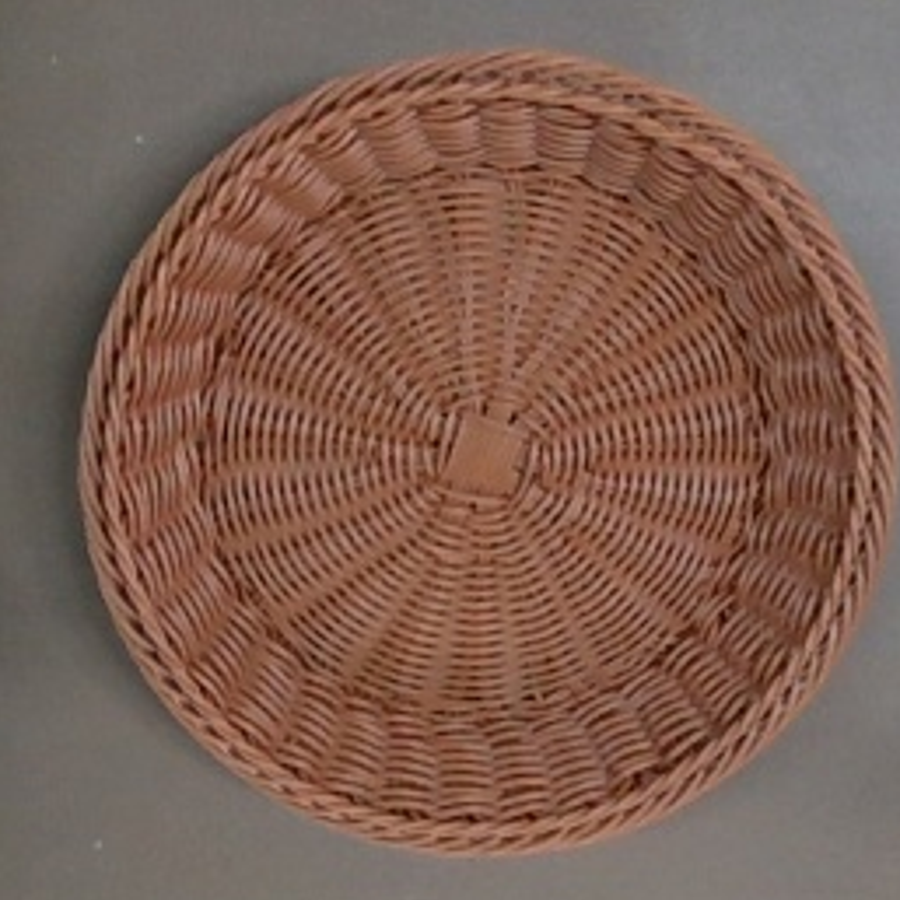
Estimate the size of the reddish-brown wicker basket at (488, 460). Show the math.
Real size ≈ 29.2 cm
Edge pixels: (82, 453), (894, 453)
Size in the image = 894 - 82 = 812 px
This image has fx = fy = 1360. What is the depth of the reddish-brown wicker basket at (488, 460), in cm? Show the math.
Distance from the camera = focal length * real size / size in the image = 1360 * 29.2 / 812 = 48.9 cm
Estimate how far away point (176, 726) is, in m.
0.57
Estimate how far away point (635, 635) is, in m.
0.55
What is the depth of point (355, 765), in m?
0.53
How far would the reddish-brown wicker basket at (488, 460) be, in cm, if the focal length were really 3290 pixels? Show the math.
Distance from the camera = focal length * real size / size in the image = 3290 * 29.2 / 812 = 118.3 cm
